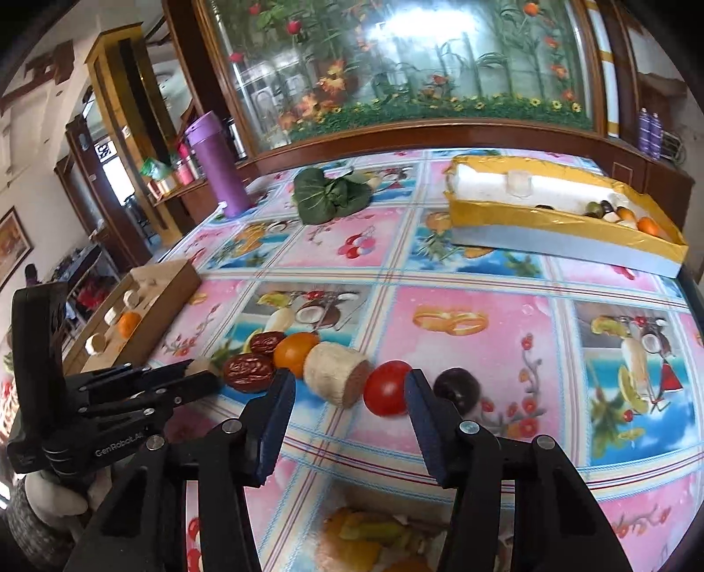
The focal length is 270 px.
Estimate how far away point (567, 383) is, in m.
0.120
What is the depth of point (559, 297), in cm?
16.4
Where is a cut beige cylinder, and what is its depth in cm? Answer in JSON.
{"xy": [335, 372], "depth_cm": 14.0}
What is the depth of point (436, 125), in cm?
90.3
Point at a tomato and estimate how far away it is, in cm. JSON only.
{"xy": [385, 400], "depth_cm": 13.1}
